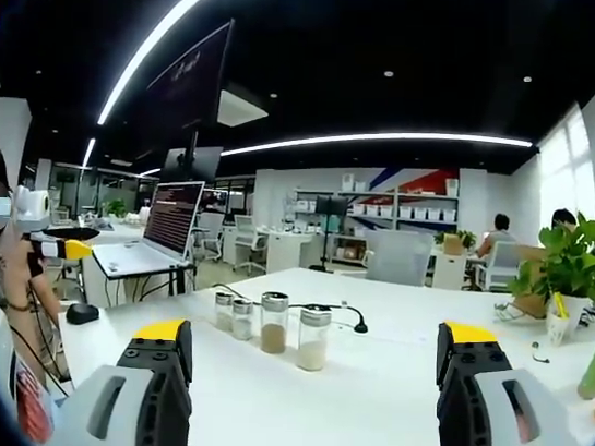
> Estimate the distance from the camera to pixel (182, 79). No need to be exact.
577 mm from the camera.
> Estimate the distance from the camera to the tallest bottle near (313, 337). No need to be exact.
364 mm from the camera.
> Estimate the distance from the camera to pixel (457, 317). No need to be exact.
572 mm from the camera.
